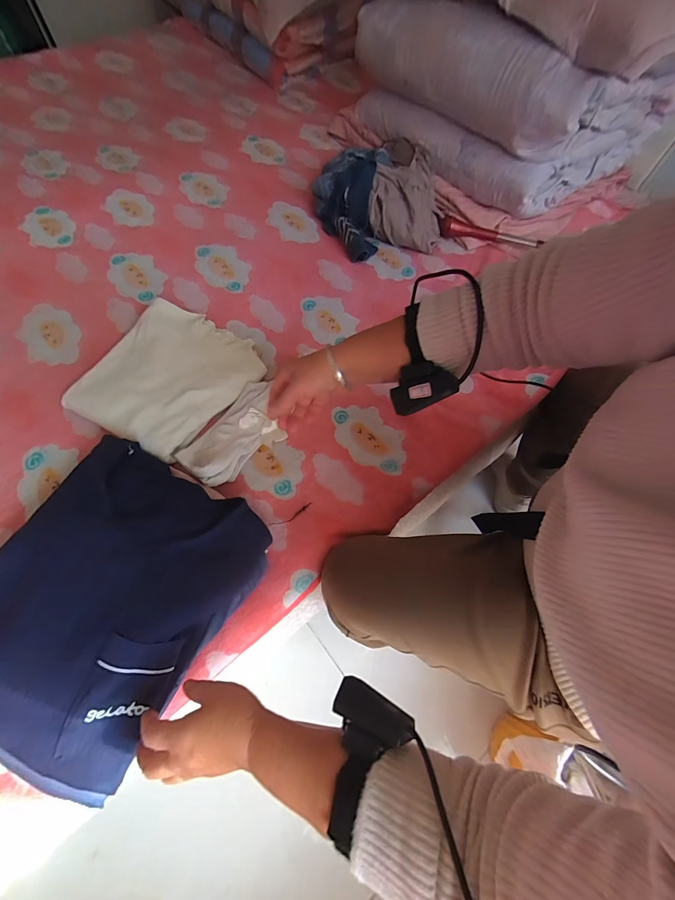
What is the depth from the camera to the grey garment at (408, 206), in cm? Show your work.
Edge pixels: (415, 146), (428, 254)
Physical span across the view ≈ 27.1 cm
Span in the image = sqrt((428 - 415)^2 + (254 - 146)^2) = 109 px
Focal length ≈ 340 px
Distance from the camera = focal length * physical span / span in the image = 340 * 27.1 / 109 = 84.5 cm
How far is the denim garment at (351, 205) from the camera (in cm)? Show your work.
Edge pixels: (370, 149), (352, 262)
Physical span across the view ≈ 27.6 cm
Span in the image = sqrt((370 - 352)^2 + (262 - 149)^2) = 114 px
Distance from the camera = focal length * physical span / span in the image = 340 * 27.6 / 114 = 82.3 cm
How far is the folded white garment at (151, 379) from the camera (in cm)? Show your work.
Edge pixels: (62, 405), (266, 370)
Physical span across the view ≈ 37.7 cm
Span in the image = sqrt((266 - 62)^2 + (405 - 370)^2) = 207 px
Distance from the camera = focal length * physical span / span in the image = 340 * 37.7 / 207 = 61.9 cm
